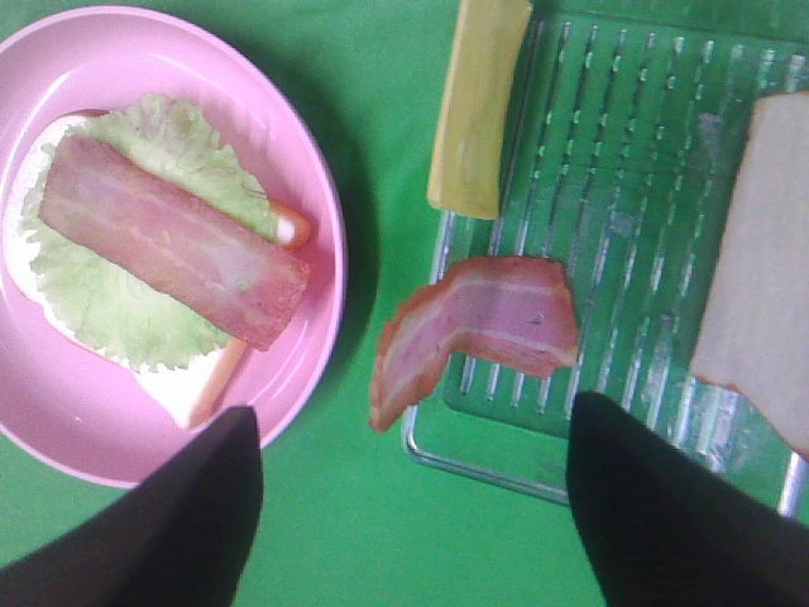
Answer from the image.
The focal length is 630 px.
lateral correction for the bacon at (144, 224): left
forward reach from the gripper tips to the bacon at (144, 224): 16.6 cm
